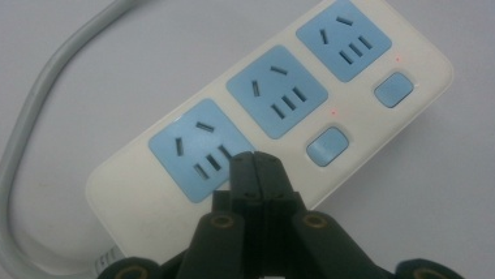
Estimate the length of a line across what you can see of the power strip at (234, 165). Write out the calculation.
Physical size: about 16.3 cm
Edge pixels: (121, 249), (417, 31)
Apparent size = sqrt((417 - 121)^2 + (249 - 31)^2) = 368 px
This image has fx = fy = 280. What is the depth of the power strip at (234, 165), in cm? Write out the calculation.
Distance = focal length * physical size / apparent size = 280 * 16.3 / 368 = 12.4 cm
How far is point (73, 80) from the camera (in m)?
0.157
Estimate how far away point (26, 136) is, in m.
0.148
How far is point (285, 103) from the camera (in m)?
0.123
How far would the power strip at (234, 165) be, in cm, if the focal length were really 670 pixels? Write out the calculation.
Distance = focal length * physical size / apparent size = 670 * 16.3 / 368 = 29.7 cm
